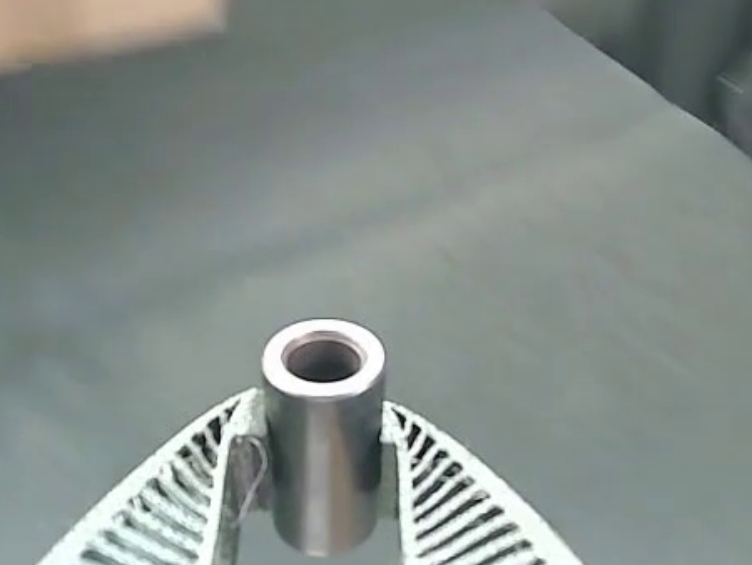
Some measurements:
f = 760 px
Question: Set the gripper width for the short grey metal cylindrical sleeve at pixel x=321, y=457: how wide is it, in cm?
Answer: 1.7 centimeters

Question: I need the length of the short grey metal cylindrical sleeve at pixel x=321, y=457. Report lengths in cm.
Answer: 4.0 centimeters

